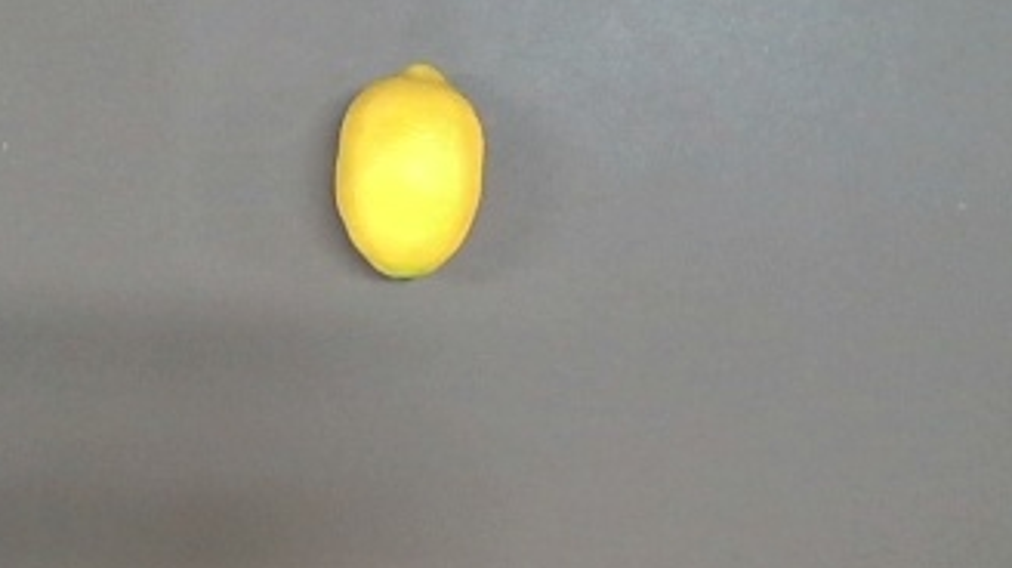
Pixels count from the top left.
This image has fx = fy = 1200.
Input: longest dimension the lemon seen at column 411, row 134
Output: It comes to about 88 millimetres.
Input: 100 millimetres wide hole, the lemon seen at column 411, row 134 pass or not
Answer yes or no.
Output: yes
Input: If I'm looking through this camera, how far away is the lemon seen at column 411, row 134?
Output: The depth is 492 millimetres.
